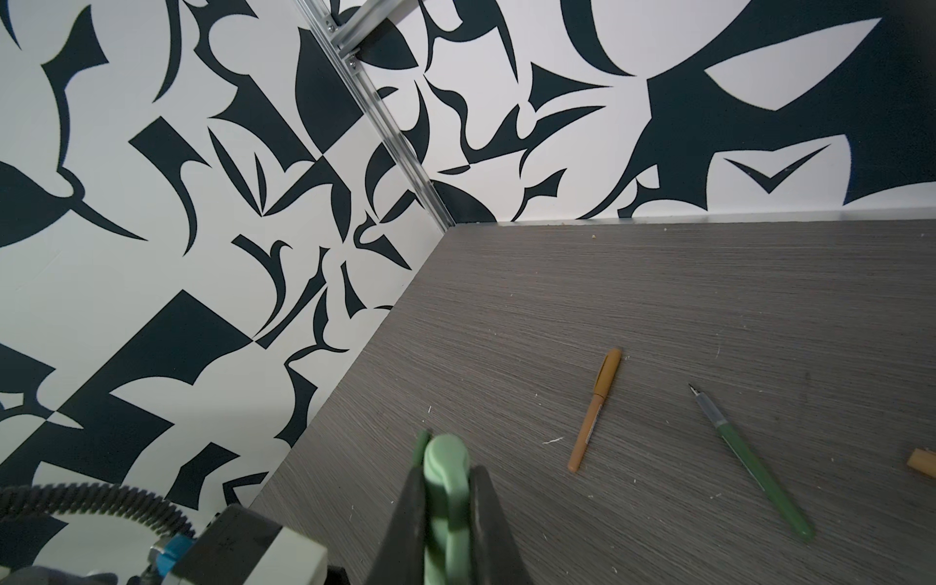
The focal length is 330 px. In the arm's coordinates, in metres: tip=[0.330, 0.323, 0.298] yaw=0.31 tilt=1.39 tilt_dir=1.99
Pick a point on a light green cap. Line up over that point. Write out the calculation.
Light green cap: at (446, 458)
Where the gripper would land: (443, 483)
Offset right in the image ≈ 0.008 m
Offset up in the image ≈ -0.001 m
Image right, in the arm's axes = (cos(yaw), sin(yaw)) = (cos(0.31), sin(0.31)) = (0.952, 0.305)
Image up, in the arm's axes = (-sin(yaw), cos(yaw)) = (-0.305, 0.952)
Move = offset right · image right + offset up · image up = 0.008 · (0.952, 0.305) + (-0.001) · (-0.305, 0.952) = (0.008, 0.001) m
Goal = tip + move = (0.330, 0.323) + (0.008, 0.001) = (0.338, 0.324) m
Distance to move = √(0.008² + 0.001²) = 0.008 m
Lined up before moving (within 0.02 m)? 0.008 < 0.02, so yes
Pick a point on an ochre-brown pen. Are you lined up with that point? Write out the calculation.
Ochre-brown pen: at (595, 410)
Where the gripper would land: (443, 483)
Offset right in the image ≈ 0.030 m
Offset up in the image ≈ 0.159 m
Image right, in the arm's axes = (cos(yaw), sin(yaw)) = (cos(0.31), sin(0.31)) = (0.952, 0.305)
Image up, in the arm's axes = (-sin(yaw), cos(yaw)) = (-0.305, 0.952)
Move = offset right · image right + offset up · image up = 0.030 · (0.952, 0.305) + 0.159 · (-0.305, 0.952) = (-0.020, 0.161) m
Goal = tip + move = (0.330, 0.323) + (-0.020, 0.161) = (0.310, 0.484) m
Distance to move = √((-0.020)² + 0.161²) = 0.162 m
Lined up (within 0.02 m)? 0.162 ≥ 0.02, so no
